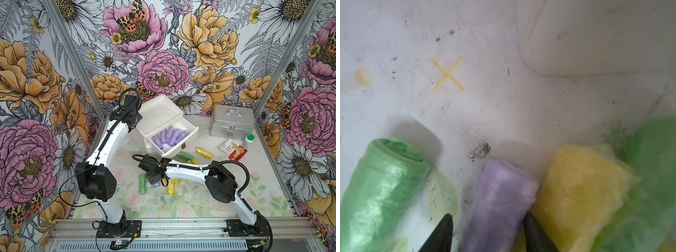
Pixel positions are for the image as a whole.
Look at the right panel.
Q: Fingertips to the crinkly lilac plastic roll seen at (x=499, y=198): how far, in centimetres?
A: 2.4 centimetres
